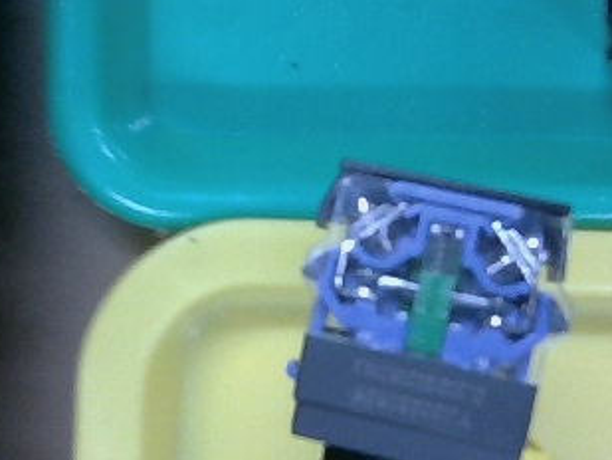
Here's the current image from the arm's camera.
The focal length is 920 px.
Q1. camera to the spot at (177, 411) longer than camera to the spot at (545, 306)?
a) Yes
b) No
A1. a

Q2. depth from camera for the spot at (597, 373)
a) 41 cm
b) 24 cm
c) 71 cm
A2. b

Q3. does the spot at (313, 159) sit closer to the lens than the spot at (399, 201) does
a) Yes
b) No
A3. b

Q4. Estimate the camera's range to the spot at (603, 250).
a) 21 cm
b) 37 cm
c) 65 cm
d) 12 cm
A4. a

